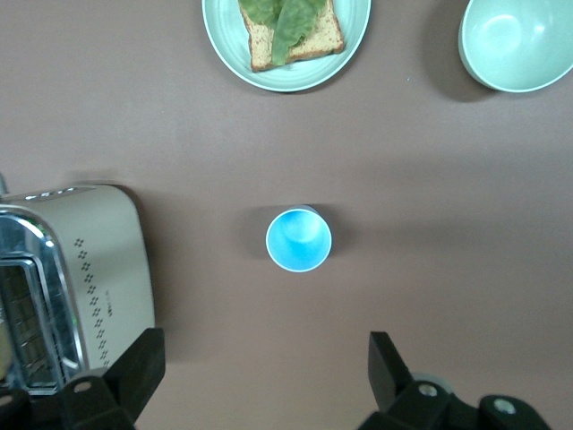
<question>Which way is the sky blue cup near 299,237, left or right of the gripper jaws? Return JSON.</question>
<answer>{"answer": "right"}</answer>
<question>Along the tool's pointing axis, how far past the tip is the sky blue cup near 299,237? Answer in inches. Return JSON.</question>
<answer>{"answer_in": 12.8}</answer>
